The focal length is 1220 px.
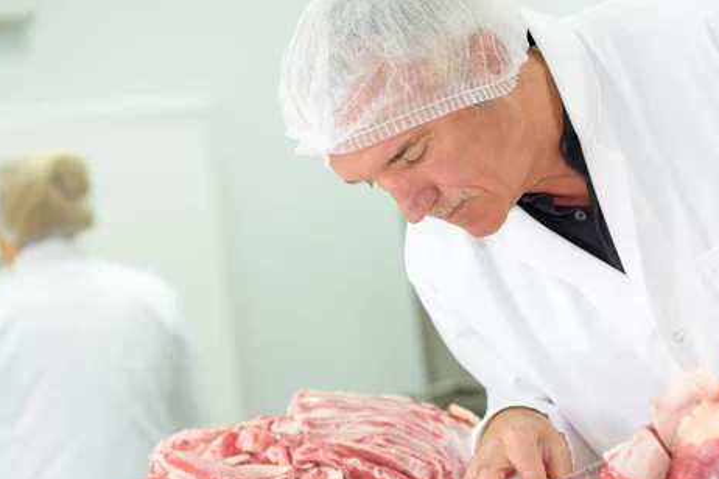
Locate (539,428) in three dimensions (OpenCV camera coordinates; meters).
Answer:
(0.22, 0.23, 1.49)

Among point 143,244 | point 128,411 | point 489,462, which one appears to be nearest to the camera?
point 489,462

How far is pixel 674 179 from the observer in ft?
5.04

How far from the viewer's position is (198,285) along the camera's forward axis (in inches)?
155

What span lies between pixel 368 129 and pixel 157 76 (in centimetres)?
270

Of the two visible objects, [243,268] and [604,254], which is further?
[243,268]

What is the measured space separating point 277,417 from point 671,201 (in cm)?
56

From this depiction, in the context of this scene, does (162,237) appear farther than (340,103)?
Yes

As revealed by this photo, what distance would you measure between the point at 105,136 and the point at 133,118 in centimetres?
11

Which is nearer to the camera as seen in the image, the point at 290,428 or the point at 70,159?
the point at 290,428

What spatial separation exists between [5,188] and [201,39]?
1.37 meters

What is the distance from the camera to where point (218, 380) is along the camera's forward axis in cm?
397

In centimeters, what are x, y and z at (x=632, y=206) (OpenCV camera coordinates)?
(34, -4, 150)

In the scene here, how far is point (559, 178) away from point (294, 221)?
8.43 ft

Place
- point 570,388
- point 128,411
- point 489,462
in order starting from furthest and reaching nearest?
point 128,411, point 570,388, point 489,462

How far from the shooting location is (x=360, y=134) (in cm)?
142

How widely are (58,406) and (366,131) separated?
1.55m

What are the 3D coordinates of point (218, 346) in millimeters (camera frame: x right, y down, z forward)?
(-461, 349, 3979)

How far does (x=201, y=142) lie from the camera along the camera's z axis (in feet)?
12.9

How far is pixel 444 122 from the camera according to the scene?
1.45 metres

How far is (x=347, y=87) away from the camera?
1424mm

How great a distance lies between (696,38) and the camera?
5.05ft

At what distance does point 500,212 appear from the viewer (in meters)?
1.49
